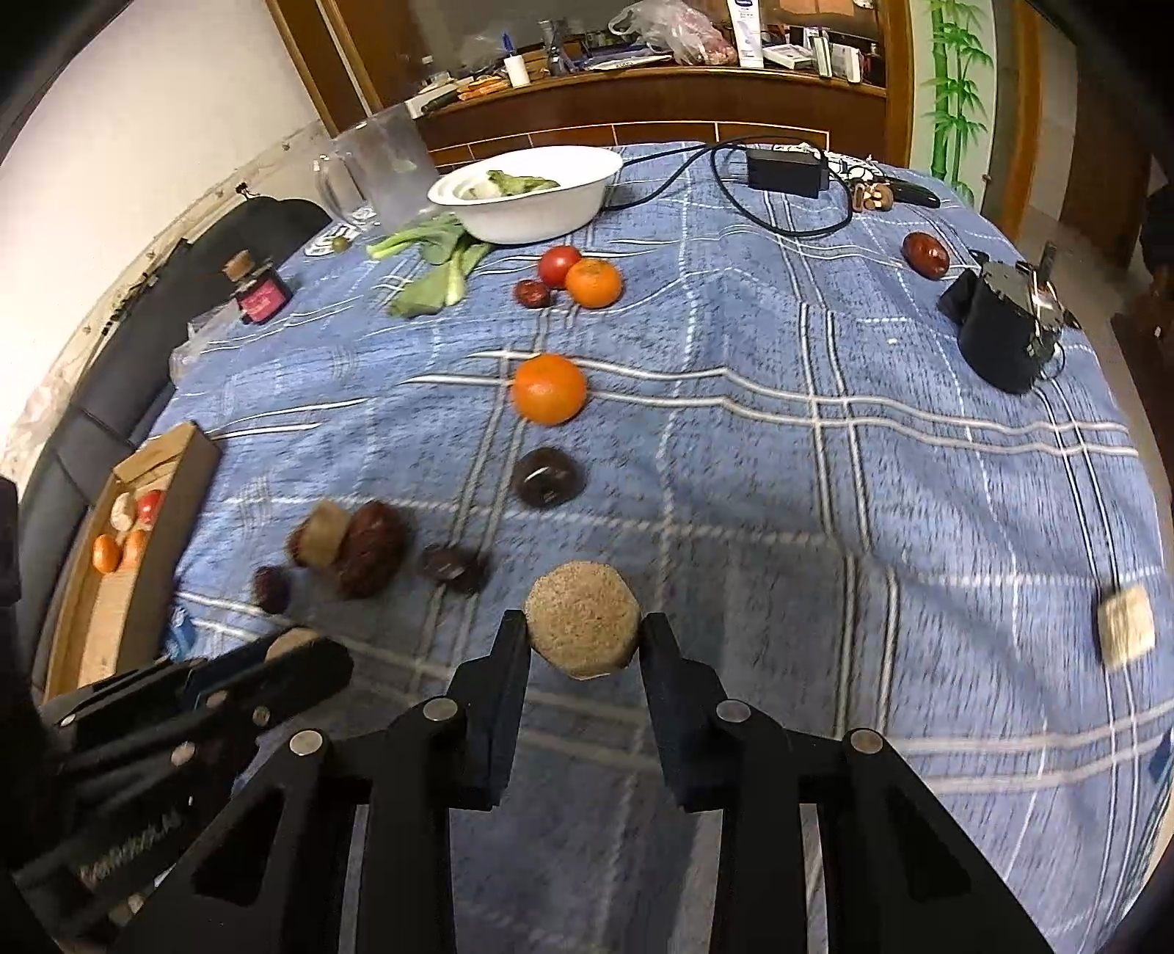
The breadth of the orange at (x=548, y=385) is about 3 centimeters.
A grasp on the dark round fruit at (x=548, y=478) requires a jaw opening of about 3 centimeters.
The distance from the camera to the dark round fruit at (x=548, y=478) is 17 centimeters.
